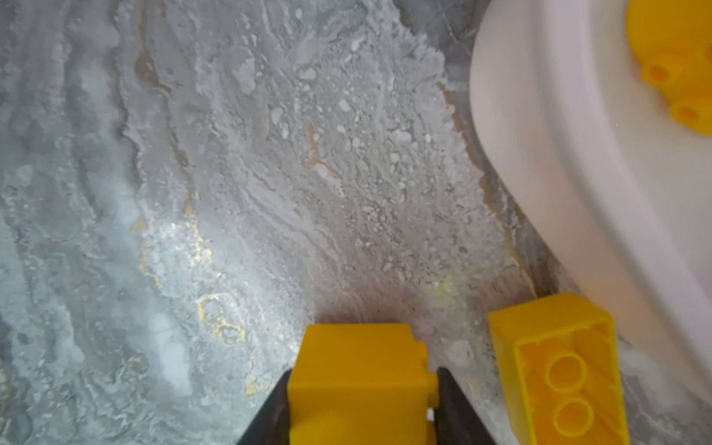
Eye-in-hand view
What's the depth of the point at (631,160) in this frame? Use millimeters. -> About 100 millimetres
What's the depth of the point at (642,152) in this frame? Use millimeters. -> About 100 millimetres
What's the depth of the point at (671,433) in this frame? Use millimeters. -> About 120 millimetres
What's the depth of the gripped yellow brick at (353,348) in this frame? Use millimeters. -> About 95 millimetres
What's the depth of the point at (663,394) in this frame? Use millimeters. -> About 117 millimetres
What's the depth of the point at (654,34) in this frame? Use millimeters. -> About 86 millimetres
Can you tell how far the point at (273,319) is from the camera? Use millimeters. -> About 115 millimetres
